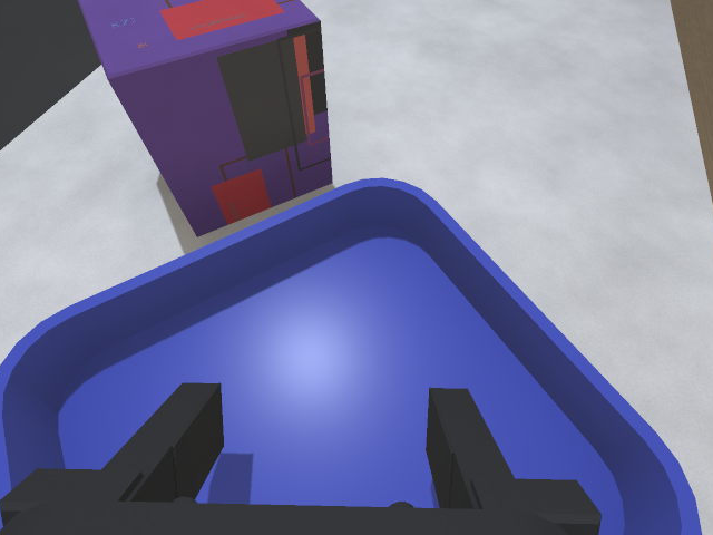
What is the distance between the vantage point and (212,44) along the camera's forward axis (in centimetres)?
13.3

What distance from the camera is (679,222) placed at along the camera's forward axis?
19.7 centimetres

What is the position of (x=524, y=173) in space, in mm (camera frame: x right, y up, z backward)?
(91, 51, -216)

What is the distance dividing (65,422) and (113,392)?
17mm

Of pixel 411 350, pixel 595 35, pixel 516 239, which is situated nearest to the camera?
pixel 411 350

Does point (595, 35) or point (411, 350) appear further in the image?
point (595, 35)

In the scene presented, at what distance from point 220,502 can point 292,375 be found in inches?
1.84

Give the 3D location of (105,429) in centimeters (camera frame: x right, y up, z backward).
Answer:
(-9.0, -5.8, -14.3)

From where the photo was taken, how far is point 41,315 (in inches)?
6.73

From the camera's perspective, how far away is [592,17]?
0.31 m

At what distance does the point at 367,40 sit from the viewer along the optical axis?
288mm

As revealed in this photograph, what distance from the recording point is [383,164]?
0.721 feet

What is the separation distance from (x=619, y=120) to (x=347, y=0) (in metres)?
0.23

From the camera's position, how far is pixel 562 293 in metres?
0.17

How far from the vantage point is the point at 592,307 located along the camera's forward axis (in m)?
0.17

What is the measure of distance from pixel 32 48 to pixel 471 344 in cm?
35.6
